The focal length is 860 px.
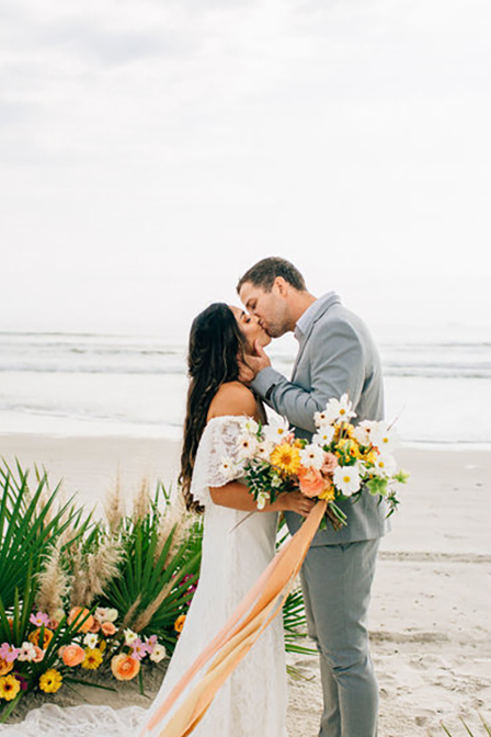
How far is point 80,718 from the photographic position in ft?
14.2

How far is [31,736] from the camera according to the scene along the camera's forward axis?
4118 millimetres

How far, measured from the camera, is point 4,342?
40.6 metres

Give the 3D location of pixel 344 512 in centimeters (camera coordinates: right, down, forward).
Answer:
(43, 62, 368)

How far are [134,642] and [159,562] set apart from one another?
1.49 feet

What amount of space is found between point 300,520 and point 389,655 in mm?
2324

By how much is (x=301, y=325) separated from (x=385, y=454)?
32.7 inches

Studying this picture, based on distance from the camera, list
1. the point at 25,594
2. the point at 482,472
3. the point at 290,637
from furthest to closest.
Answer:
1. the point at 482,472
2. the point at 290,637
3. the point at 25,594

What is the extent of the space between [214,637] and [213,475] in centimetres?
71

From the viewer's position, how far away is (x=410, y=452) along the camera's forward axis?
48.1 feet

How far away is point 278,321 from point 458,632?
3.13m

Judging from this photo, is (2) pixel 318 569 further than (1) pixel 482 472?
No

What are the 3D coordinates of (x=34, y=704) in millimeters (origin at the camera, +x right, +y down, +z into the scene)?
(-1117, 1780, 4469)

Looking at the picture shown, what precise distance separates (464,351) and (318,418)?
35.3 metres

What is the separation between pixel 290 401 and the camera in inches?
142

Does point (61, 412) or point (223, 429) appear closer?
point (223, 429)

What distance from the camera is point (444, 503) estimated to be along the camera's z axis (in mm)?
10600

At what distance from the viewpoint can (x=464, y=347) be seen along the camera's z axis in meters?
39.3

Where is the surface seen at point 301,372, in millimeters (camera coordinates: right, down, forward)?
(255, 18, 3903)

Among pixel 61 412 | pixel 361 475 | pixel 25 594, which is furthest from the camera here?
pixel 61 412

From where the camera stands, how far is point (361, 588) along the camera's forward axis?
3.70m

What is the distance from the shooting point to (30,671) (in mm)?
4433

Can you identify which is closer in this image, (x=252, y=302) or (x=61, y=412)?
(x=252, y=302)
